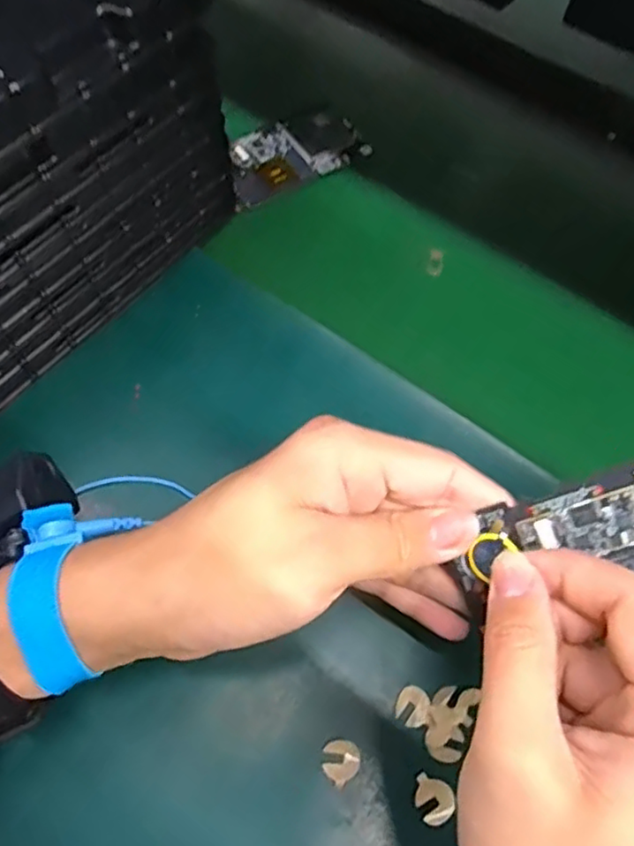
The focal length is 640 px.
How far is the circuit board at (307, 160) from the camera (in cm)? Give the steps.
Edge pixels: (235, 207), (372, 149)
Actual span ~ 11.1 cm
Span in the image = sqrt((372 - 235)**2 + (207 - 149)**2) = 149 px
Distance = focal length * actual span / span in the image = 640 * 11.1 / 149 = 47.7 cm
